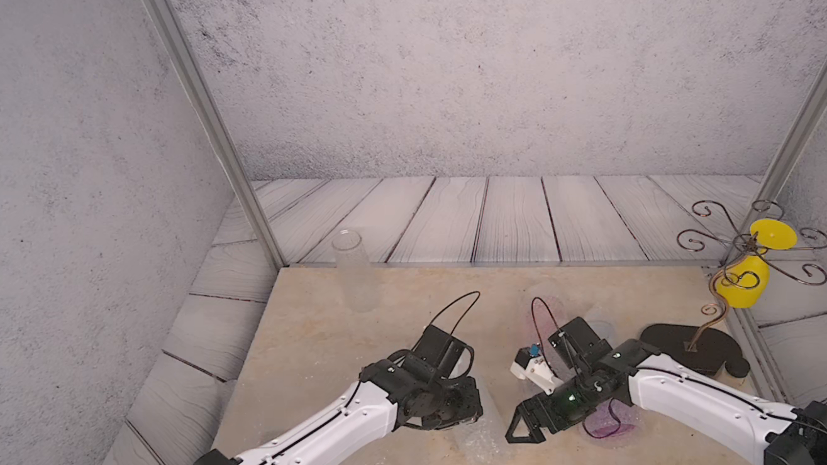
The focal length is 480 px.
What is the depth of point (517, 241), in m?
1.224
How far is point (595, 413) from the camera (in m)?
0.731
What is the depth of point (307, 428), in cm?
50.3
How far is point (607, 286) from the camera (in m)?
1.199
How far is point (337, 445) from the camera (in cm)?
50.5
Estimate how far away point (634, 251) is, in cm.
124.8
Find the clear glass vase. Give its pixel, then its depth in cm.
(358, 277), 118.8 cm
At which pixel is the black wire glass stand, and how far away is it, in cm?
(744, 258), 84.3 cm
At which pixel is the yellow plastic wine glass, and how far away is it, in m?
(741, 286), 0.747 m
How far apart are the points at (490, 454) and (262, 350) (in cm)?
56.7
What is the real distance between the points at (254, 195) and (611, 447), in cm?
95.6
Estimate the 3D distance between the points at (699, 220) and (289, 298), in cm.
103.6
